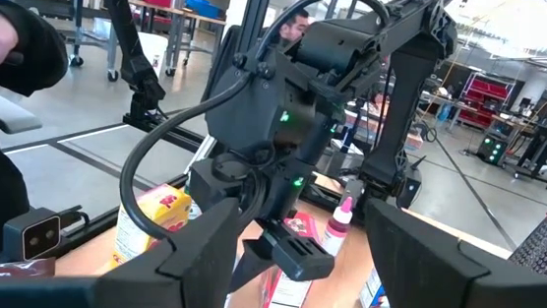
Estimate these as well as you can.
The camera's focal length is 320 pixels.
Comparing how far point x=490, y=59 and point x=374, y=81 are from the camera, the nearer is point x=374, y=81.
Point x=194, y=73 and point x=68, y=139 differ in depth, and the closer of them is point x=68, y=139.
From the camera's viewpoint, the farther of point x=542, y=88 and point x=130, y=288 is point x=542, y=88.
